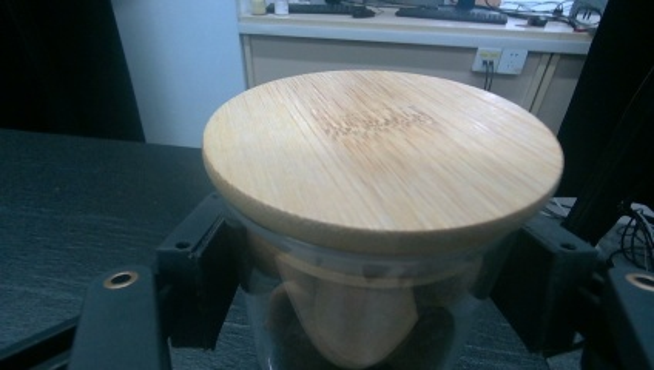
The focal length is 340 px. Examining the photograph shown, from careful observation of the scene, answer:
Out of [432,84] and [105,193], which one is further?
[105,193]

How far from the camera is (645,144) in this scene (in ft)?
3.308

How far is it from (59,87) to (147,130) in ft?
1.436

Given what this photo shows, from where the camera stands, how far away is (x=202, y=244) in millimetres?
74

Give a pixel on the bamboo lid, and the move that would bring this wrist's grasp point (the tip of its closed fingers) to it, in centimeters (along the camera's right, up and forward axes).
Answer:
(381, 145), offset (0.3, 1.5, -4.3)

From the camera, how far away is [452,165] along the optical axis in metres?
0.064

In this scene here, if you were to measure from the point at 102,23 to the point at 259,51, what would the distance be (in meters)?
0.581

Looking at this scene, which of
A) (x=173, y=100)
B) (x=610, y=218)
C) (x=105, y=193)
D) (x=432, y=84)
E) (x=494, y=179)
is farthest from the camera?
(x=173, y=100)

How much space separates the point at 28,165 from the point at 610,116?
141.0cm

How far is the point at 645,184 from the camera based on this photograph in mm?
1090

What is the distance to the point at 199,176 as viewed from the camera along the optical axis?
271mm

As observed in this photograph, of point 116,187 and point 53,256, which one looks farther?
point 116,187

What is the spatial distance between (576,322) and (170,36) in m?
1.690

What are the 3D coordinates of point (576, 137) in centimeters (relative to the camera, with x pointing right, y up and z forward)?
(84.9, 15.9, 113.1)

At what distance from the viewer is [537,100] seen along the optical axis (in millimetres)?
1330

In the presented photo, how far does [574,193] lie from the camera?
1232mm

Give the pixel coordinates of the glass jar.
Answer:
[363, 307]

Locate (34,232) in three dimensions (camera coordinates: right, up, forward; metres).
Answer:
(-0.191, -0.031, 0.218)

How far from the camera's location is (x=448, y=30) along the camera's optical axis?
4.134ft
